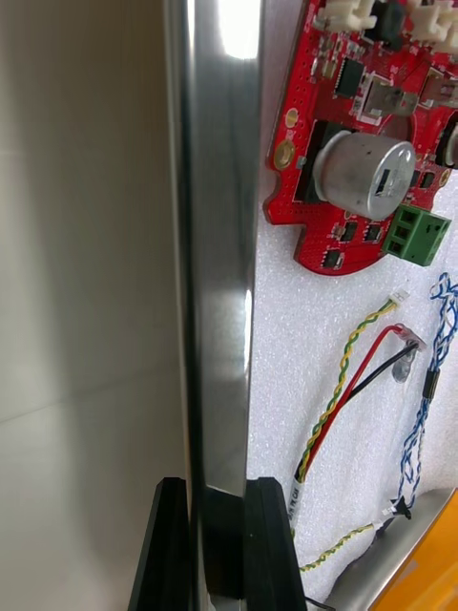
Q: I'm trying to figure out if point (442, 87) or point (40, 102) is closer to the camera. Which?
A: Point (40, 102)
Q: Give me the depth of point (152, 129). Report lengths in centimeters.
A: 10.2cm
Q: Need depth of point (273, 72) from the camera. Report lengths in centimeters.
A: 11.4cm
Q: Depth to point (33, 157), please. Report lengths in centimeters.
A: 9.0cm
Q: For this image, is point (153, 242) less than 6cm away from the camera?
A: No
